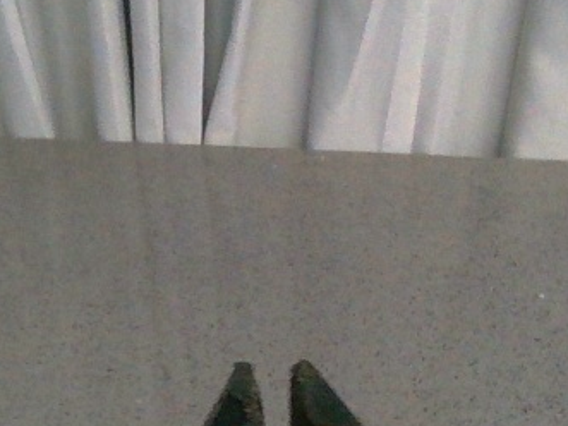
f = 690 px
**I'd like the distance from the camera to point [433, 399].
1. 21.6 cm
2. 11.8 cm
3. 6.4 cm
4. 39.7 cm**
4

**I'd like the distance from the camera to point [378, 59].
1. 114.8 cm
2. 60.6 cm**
2

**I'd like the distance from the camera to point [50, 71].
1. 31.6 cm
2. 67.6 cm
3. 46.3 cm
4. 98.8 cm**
2

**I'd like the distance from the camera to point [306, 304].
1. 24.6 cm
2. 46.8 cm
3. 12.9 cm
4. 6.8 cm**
2

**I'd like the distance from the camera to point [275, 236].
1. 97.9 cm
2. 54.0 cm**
2

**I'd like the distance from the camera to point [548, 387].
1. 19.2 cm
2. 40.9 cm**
2

